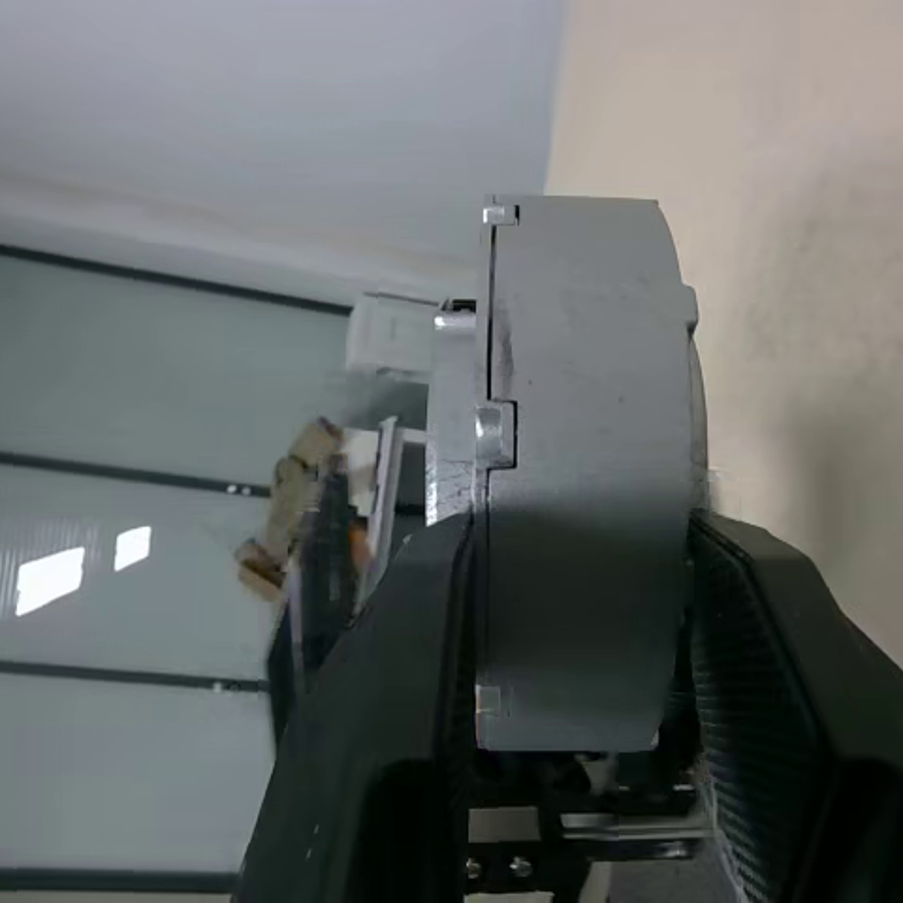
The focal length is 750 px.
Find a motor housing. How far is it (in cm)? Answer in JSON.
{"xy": [578, 473], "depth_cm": 8.9}
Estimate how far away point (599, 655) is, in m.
0.09
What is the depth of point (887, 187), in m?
0.22
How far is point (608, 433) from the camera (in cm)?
9.0
